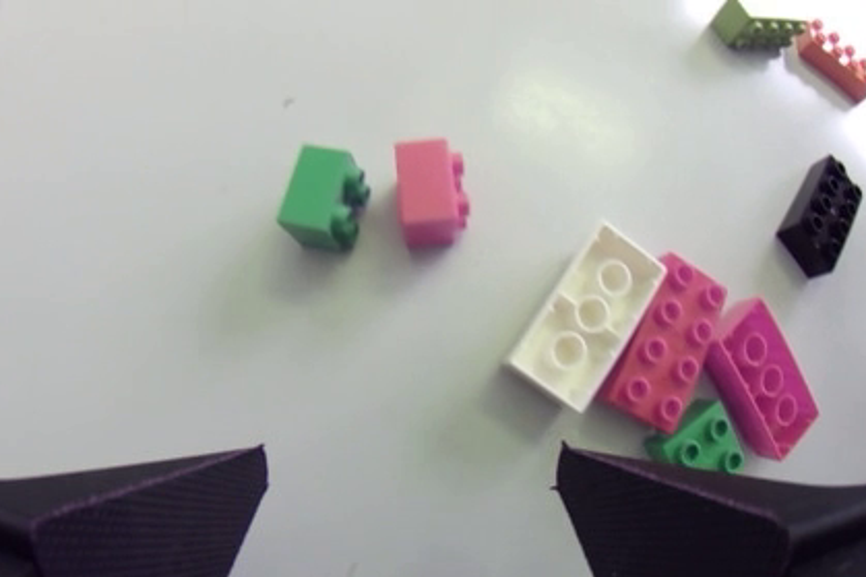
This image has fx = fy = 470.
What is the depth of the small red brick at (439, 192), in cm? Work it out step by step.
Actual span ≈ 2.2 cm
Edges: (398, 197), (464, 190)
Apparent span = √((464 − 398)² + (197 − 190)²) = 66 px
Depth = focal length × actual span / apparent span = 470 × 2.2 / 66 = 15.7 cm
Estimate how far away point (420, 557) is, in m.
0.172
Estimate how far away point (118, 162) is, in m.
0.197
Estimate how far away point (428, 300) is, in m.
0.180
